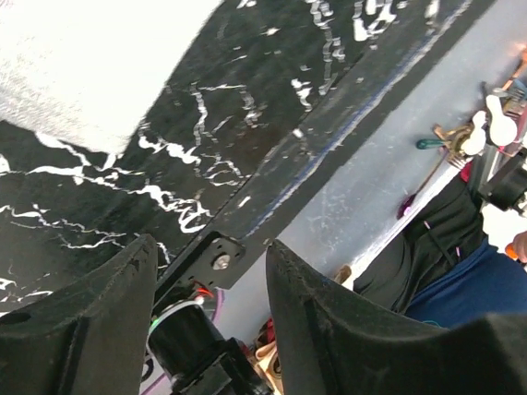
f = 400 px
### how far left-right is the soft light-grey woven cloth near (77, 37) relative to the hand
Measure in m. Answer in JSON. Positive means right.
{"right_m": -0.052}

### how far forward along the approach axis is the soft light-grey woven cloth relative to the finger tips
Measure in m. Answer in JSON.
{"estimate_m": 0.065}

